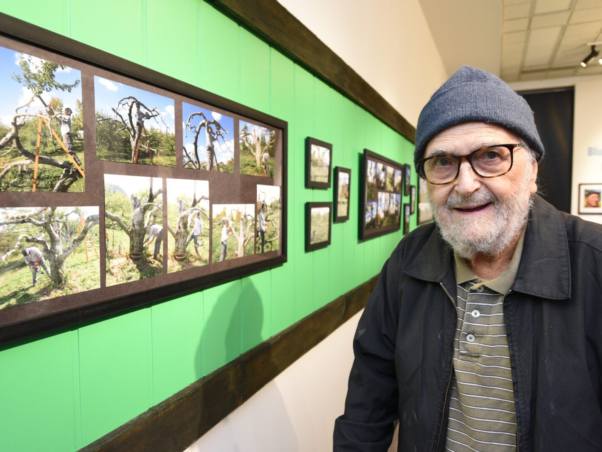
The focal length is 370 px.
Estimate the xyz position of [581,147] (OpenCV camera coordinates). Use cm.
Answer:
(641, -180, 832)

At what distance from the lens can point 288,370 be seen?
80.2 inches

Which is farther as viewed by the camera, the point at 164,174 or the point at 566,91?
the point at 566,91

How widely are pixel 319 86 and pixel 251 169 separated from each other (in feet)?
3.15

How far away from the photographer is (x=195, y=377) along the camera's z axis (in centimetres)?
136

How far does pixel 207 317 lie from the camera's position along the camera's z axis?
139cm

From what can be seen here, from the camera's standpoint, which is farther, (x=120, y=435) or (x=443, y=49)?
(x=443, y=49)

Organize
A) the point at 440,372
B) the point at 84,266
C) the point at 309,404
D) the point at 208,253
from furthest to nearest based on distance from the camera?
the point at 309,404 → the point at 208,253 → the point at 440,372 → the point at 84,266

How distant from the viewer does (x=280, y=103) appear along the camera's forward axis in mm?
1843

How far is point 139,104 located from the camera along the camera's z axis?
1.06 m

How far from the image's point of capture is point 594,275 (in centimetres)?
96

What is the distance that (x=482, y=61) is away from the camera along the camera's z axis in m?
7.42

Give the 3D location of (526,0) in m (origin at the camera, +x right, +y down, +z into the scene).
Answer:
(3.10, -3.10, 5.01)

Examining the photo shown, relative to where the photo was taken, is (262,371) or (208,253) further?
(262,371)

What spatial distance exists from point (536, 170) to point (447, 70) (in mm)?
8011

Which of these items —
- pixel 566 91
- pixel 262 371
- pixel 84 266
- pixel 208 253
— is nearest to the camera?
pixel 84 266

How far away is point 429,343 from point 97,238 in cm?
101

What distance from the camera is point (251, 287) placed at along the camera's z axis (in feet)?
5.44

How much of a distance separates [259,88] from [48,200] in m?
1.07

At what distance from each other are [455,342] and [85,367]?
1048mm

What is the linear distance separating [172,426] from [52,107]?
3.37 ft

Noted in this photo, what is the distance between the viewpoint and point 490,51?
677 cm

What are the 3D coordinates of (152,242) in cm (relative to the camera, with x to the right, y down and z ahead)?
(-45, 5, 112)
